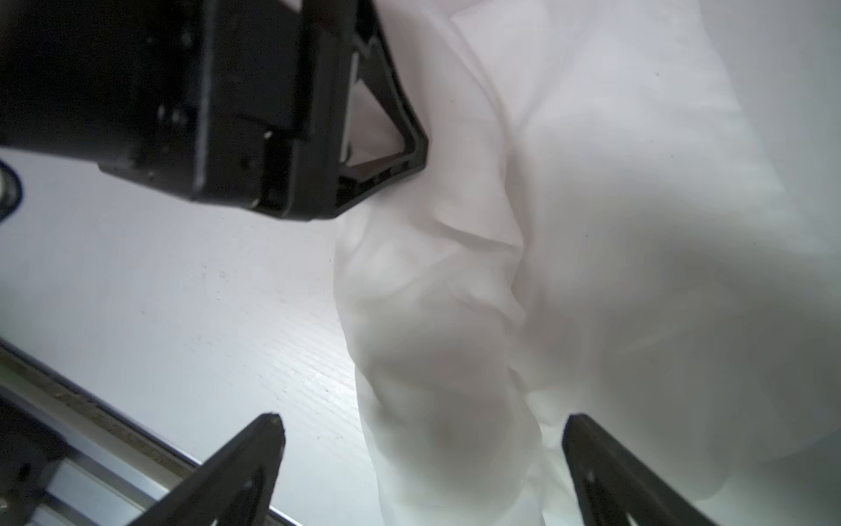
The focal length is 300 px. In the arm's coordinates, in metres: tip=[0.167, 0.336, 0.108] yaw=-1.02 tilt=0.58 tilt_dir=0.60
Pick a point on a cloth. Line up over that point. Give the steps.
Cloth: at (597, 265)
Where the gripper would land: (425, 362)
Gap right in the picture ≈ 0.112 m
Gap up in the picture ≈ 0.060 m
Picture right, in the arm's axes = (cos(yaw), sin(yaw)) = (cos(-1.02), sin(-1.02)) = (0.523, -0.852)
Picture up, in the arm's axes = (-sin(yaw), cos(yaw)) = (0.852, 0.523)
Move = gap right × picture right + gap up × picture up = 0.112 × (0.523, -0.852) + 0.060 × (0.852, 0.523) = (0.110, -0.064) m
New position = tip + move = (0.167, 0.336) + (0.110, -0.064) = (0.277, 0.272) m
Distance to move = √(0.110² + (-0.064)²) = 0.127 m
Lined up to begin with (within 0.02 m)? 0.127 ≥ 0.02, so no
